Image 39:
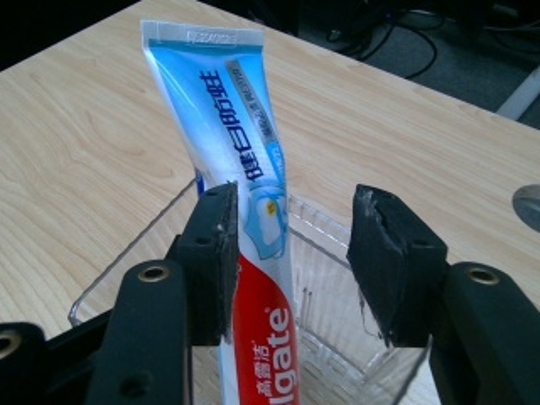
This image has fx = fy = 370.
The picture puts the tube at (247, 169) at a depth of 13 centimeters.
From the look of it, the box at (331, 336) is 21 centimeters from the camera.
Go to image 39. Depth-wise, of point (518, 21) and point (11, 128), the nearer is point (11, 128).
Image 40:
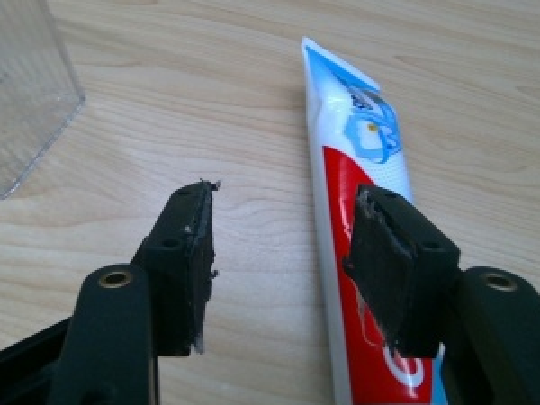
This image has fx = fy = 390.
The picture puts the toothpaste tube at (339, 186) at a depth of 17 centimeters.
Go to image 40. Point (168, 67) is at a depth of 24 centimeters.
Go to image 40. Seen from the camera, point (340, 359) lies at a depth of 14 centimeters.
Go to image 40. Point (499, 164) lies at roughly 22 centimeters from the camera.
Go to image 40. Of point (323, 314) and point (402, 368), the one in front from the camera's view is point (402, 368).
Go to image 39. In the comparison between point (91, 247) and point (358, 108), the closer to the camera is point (91, 247).
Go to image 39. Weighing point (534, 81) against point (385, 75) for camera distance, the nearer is point (385, 75).
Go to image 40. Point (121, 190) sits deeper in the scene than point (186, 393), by 4 centimeters.
